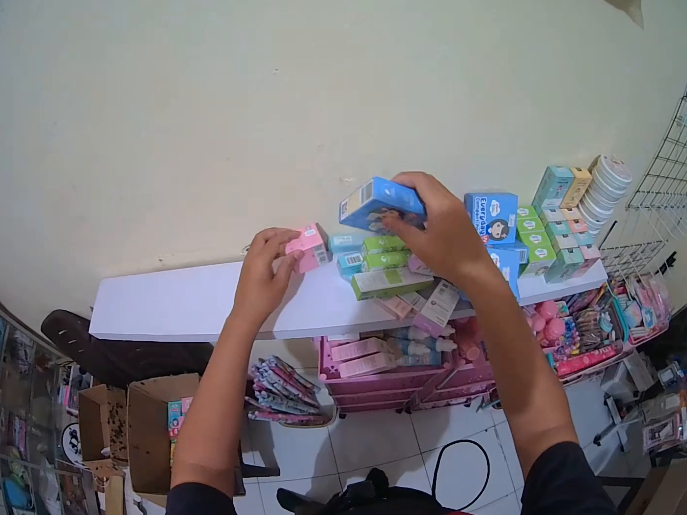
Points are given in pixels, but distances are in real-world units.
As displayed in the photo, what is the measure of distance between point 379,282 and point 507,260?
203 millimetres

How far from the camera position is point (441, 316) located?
0.41 m

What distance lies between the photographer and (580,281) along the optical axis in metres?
0.47

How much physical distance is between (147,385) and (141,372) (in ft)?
0.36

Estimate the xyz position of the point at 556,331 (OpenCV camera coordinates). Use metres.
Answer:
(0.505, 0.180, 0.574)

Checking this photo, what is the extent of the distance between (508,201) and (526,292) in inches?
7.07

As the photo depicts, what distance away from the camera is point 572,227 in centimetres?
43.9

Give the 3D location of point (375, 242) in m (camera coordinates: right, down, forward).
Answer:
(0.050, -0.024, 0.475)

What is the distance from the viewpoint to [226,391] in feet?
1.10

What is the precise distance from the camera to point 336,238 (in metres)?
0.54

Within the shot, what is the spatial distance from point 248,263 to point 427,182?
0.27 m

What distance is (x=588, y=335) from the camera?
29.68 inches

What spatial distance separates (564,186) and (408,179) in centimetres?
33.6

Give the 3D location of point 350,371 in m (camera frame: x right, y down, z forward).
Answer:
(0.014, 0.239, 0.604)

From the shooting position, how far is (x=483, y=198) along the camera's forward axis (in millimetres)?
440

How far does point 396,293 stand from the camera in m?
0.47

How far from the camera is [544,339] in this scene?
61.5cm
